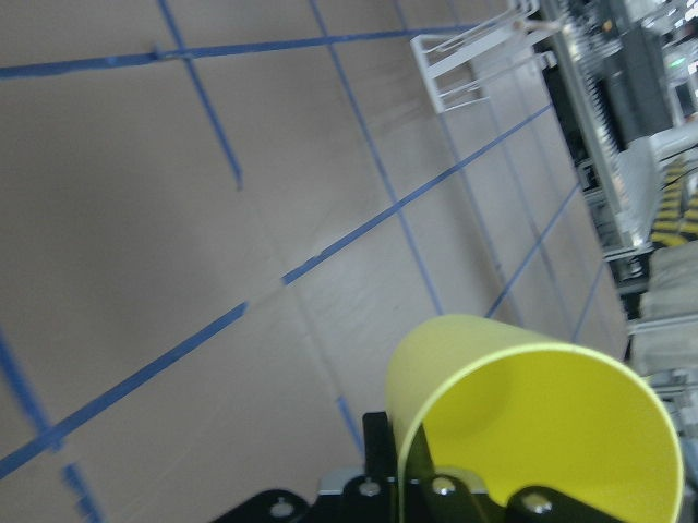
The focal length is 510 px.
How far from the spot at pixel 187,321 is the spot at pixel 295,255, in centimetres? -> 14.6 cm
How far from the spot at pixel 312,465 is the spot at pixel 65,243, in centimetres? -> 29.0 cm
How far from the spot at pixel 599,301 is the spot at pixel 265,373, in centimetres? -> 107.4 cm
Give the depth of the spot at pixel 599,301 relative to the camera. (in centimetres) -> 128.9 cm
Less than 70 cm between the lens and the spot at pixel 479,126? Yes or no? -> no
